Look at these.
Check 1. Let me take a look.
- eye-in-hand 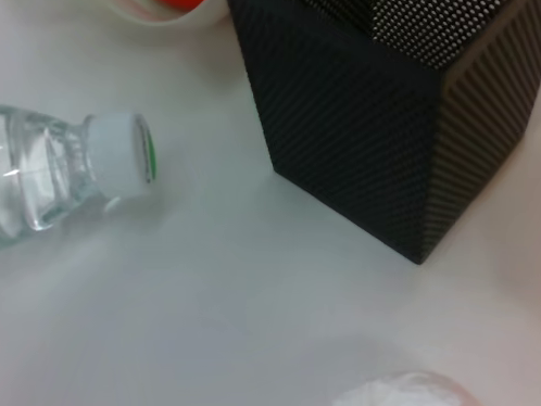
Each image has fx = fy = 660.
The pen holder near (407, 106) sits 16.6 cm from the camera.
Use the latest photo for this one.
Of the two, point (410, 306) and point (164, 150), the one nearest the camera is point (410, 306).
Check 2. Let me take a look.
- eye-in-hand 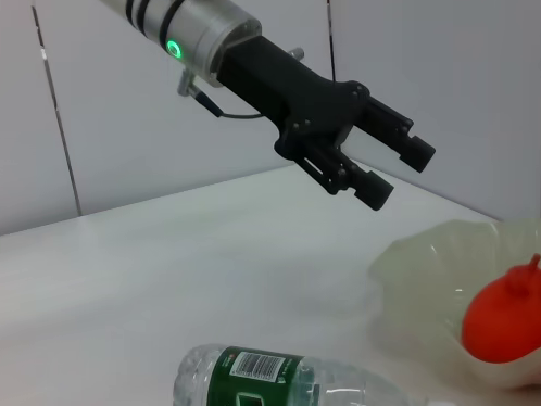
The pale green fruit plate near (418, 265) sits 57.8 cm from the camera.
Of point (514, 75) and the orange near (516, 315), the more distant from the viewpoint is point (514, 75).
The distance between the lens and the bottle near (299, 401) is 40.7 cm.
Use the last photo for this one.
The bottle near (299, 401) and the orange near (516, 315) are 16.9 cm apart.
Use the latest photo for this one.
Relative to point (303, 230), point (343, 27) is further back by 16.1 cm.
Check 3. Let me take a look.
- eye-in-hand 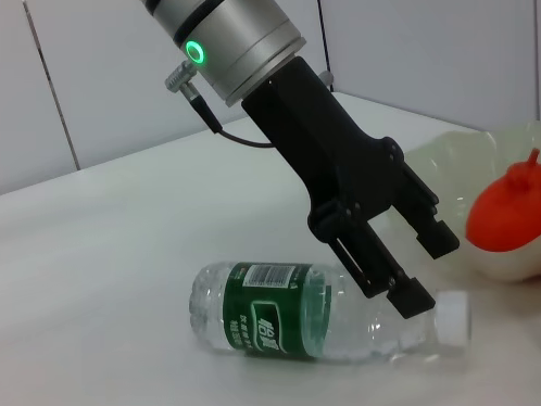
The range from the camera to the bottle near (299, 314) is 41.4 cm.
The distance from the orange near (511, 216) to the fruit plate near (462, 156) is 14.1 cm.
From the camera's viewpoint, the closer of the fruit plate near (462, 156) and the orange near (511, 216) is the orange.
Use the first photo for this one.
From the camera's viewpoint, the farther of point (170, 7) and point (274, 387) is point (170, 7).
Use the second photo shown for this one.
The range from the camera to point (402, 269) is 56.5 cm.
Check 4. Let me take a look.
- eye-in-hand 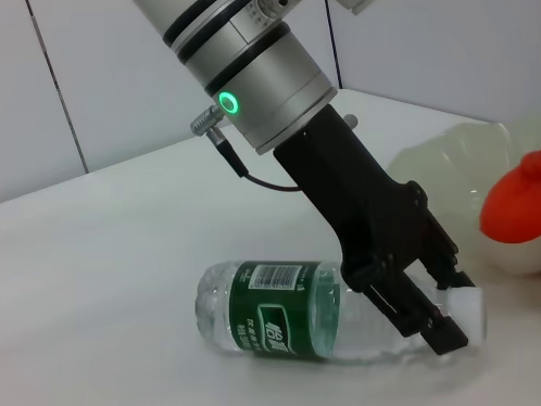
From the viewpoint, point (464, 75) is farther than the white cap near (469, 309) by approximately 37.8 cm.
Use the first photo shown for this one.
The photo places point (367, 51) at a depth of 15.8 cm.
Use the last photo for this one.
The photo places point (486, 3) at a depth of 68.8 cm.
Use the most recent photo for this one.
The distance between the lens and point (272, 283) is 41.7 cm.
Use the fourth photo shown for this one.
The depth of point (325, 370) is 42.1 cm.
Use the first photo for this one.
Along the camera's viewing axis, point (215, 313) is 24.7 cm out.
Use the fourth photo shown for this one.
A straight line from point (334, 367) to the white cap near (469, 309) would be 9.4 cm long.
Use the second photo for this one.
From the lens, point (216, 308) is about 62.2 cm away.
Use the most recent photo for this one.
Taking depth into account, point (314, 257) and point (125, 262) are 18.8 cm apart.
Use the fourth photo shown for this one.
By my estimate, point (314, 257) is 55.4 cm from the camera.
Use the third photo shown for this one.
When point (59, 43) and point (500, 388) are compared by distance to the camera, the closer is point (500, 388).
